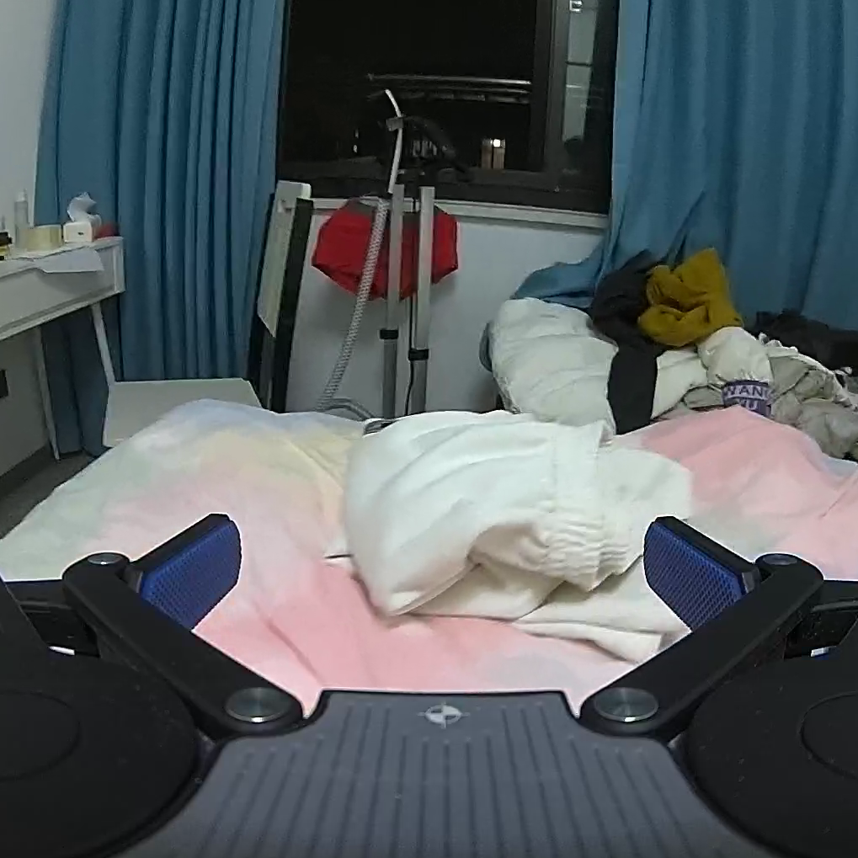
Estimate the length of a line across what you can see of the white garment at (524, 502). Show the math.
True size ≈ 18.0 cm
Opposite edges: (503, 619), (539, 421)
Apparent size = √((539 - 503)² + (619 - 421)²) = 201 px
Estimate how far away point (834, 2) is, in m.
1.336
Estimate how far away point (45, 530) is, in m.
0.543
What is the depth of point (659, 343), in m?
1.342
